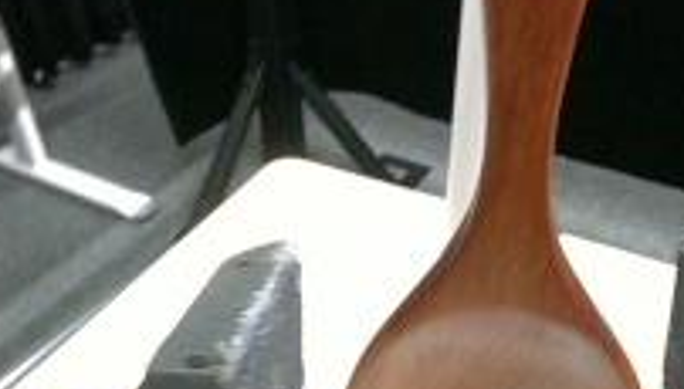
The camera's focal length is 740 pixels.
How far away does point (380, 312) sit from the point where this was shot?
0.56 m
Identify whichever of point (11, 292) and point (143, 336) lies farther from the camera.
point (11, 292)
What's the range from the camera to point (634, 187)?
1.70 m
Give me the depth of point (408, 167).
1.90 m
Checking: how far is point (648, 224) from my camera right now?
1.59 m
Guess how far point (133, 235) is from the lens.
1.74 m
